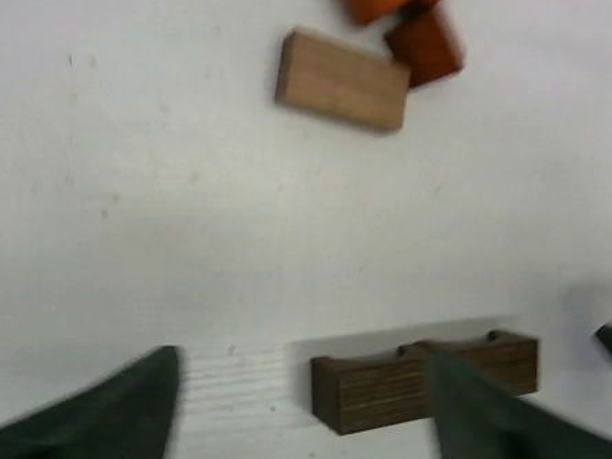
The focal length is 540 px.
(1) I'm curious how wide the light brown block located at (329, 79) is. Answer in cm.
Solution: Approximately 3.2 centimetres.
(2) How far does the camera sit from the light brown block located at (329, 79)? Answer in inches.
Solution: Around 9.3 inches.
